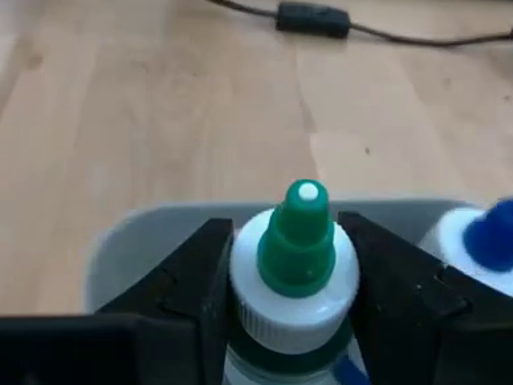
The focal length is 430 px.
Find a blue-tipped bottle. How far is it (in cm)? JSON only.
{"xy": [503, 236], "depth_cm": 10.2}
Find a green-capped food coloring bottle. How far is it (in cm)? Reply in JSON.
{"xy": [297, 262], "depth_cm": 7.7}
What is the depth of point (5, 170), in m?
0.228
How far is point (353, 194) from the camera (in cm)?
24.7
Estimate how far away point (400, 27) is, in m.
0.380
